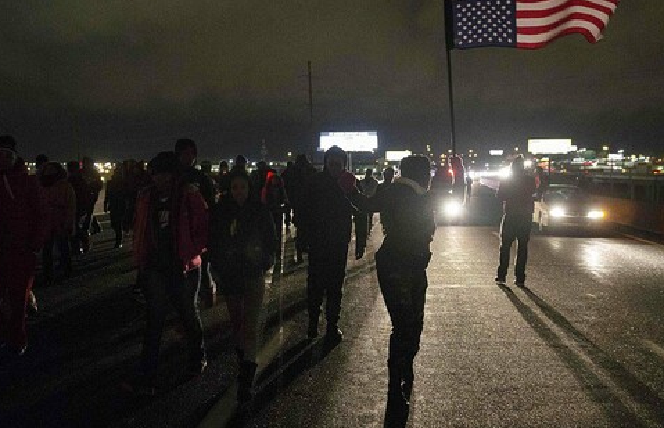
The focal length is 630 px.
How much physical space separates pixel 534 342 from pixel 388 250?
2.58m

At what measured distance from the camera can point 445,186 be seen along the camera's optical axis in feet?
17.7

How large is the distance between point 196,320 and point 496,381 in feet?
8.42

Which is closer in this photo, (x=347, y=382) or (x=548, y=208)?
(x=347, y=382)

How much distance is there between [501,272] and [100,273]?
669 cm

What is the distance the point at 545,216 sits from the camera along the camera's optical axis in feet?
63.1

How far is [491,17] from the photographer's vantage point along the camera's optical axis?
11.7 m

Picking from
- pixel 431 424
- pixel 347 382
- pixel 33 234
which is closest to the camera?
pixel 431 424

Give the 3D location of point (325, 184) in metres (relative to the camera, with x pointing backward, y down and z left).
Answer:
(-6.53, -0.30, 0.07)

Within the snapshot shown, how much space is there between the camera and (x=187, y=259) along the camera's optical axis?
501 cm

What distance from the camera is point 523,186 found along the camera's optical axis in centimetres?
973

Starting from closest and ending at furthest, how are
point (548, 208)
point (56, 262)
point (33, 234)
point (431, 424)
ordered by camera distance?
point (431, 424)
point (33, 234)
point (56, 262)
point (548, 208)

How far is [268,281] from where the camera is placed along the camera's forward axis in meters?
10.2

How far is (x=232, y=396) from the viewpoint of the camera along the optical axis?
16.0ft

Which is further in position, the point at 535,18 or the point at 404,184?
the point at 535,18

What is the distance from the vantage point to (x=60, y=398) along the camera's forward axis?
4.91 meters

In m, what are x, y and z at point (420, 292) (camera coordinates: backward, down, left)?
(-4.74, 0.59, -0.67)

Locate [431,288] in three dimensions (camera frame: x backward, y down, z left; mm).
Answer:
(-9523, 1132, -1509)

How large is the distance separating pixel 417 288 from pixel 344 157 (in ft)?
7.12

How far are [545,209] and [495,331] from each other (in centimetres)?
1329

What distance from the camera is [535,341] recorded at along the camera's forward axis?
643cm

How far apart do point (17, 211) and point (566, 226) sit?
17.6m
